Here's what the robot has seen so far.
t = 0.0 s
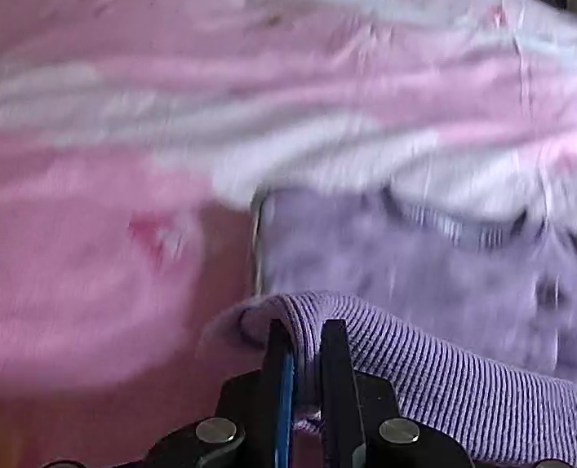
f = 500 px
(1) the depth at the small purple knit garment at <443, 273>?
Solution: 0.334 metres
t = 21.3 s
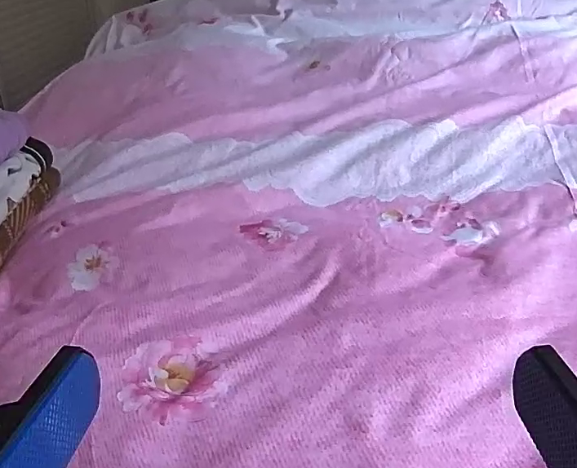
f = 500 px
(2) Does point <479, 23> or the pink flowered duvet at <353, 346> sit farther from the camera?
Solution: Point <479, 23>
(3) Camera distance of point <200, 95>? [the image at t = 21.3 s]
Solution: 0.765 metres
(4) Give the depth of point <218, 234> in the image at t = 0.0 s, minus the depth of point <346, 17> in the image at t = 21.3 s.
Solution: -0.515 metres
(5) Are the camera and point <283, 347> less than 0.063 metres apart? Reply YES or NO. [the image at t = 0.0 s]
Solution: NO
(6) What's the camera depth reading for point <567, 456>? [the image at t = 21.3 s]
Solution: 0.080 metres
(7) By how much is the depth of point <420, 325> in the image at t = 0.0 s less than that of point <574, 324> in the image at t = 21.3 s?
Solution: 0.059 metres
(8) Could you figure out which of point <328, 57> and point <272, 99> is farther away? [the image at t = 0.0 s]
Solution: Point <328, 57>
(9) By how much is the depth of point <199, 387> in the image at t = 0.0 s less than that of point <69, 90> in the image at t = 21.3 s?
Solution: 0.600 metres
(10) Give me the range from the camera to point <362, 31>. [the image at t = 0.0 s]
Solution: 0.627 metres
